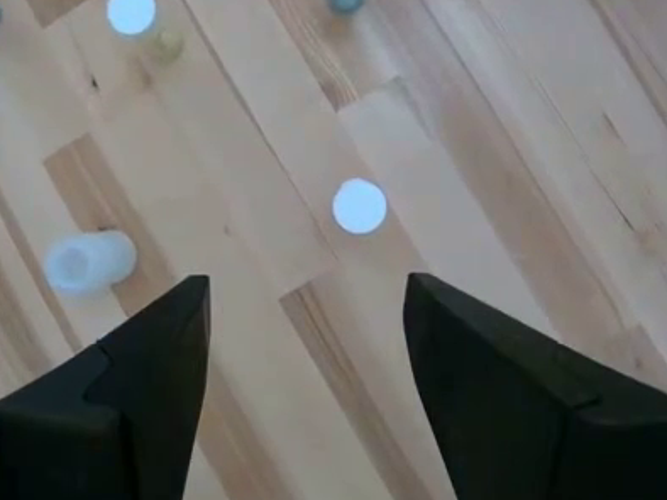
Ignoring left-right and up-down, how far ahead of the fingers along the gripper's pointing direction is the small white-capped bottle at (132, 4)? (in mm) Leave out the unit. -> 210
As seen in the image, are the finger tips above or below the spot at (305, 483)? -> above
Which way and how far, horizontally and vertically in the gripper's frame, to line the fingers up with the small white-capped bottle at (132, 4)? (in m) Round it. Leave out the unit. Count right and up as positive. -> [-0.08, 0.05]
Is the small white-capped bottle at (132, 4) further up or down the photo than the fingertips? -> up
